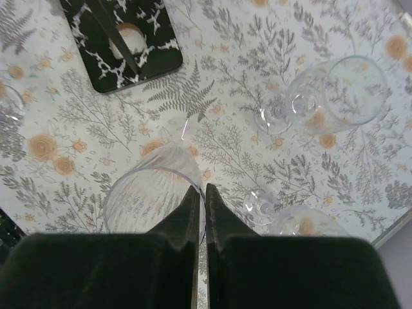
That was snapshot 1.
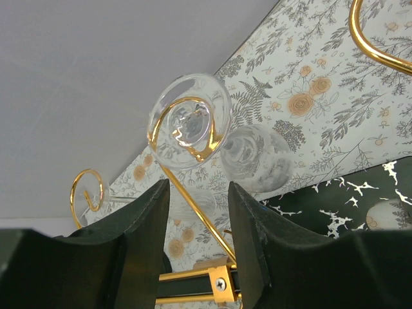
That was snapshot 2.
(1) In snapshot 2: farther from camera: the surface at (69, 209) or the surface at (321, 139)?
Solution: surface at (69, 209)
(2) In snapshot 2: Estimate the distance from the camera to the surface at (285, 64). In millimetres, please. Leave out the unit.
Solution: 444
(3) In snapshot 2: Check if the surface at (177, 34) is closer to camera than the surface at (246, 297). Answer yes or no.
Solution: no
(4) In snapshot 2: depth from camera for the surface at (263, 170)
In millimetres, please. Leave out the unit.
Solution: 433
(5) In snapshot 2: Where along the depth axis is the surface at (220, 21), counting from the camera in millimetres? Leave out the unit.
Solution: 466
